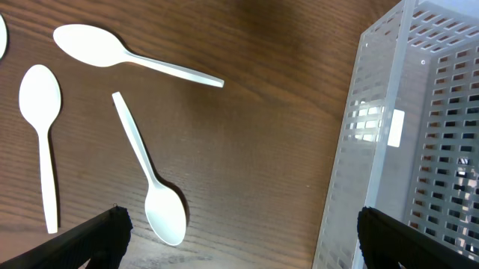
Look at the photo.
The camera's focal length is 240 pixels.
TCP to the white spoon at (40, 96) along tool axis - 0.165 m
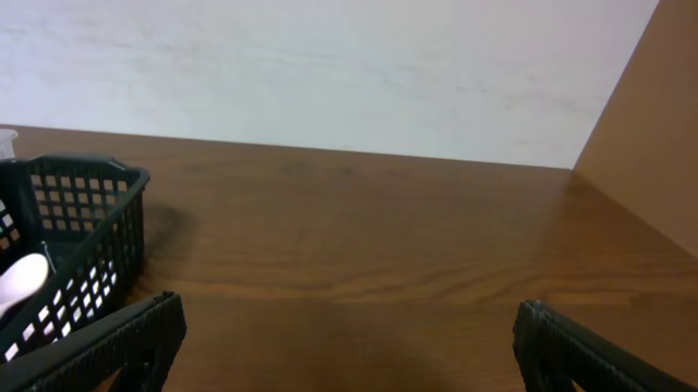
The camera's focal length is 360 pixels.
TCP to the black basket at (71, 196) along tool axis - 0.240 m
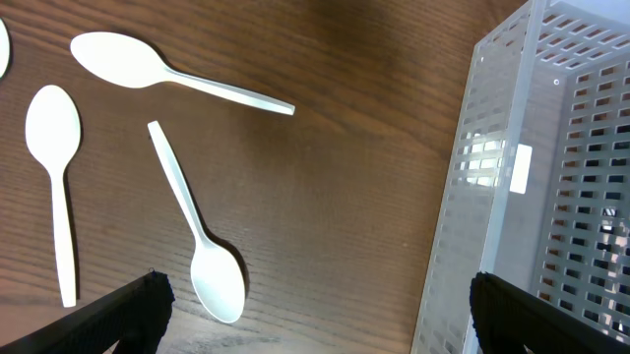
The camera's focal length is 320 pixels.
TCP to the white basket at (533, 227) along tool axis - 0.178 m
